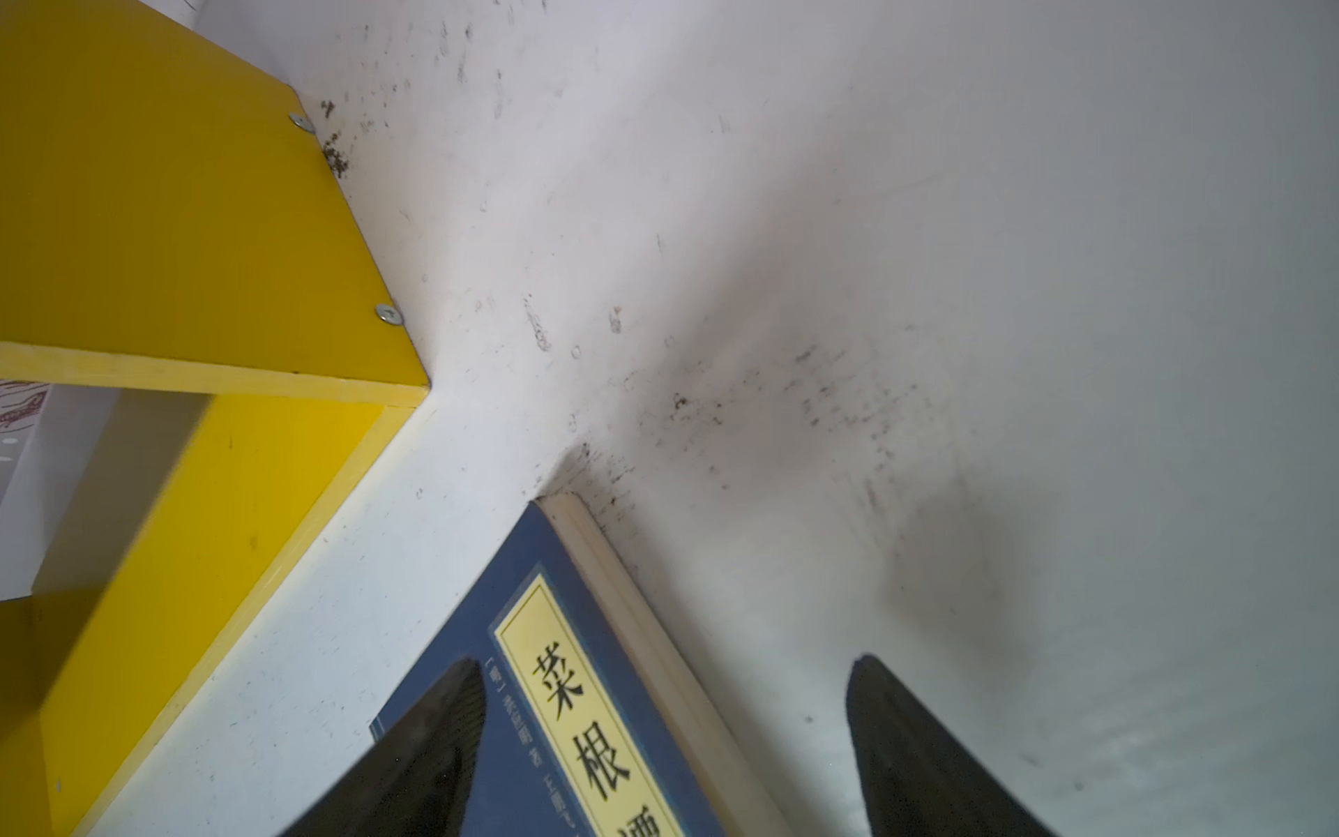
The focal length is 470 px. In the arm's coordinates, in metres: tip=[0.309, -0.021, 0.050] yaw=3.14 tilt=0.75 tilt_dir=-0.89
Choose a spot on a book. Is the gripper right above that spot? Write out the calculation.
Book: pixel (611, 754)
Spot straight below the gripper: (731, 624)
Offset right in the image ≈ -0.027 m
Offset up in the image ≈ -0.031 m
Image right, in the arm's axes = (cos(yaw), sin(yaw)) = (cos(3.14), sin(3.14)) = (-1.000, 0.002)
Image up, in the arm's axes = (-sin(yaw), cos(yaw)) = (-0.002, -1.000)
Move = offset right × image right + offset up × image up = -0.027 × (-1.000, 0.002) + (-0.031) × (-0.002, -1.000) = (0.027, 0.031) m
Goal = tip + move = (0.309, -0.021) + (0.027, 0.031) = (0.336, 0.010) m
Distance to move = √(0.027² + 0.031²) = 0.041 m
Lined up (within 0.02 m)? 0.041 ≥ 0.02, so no
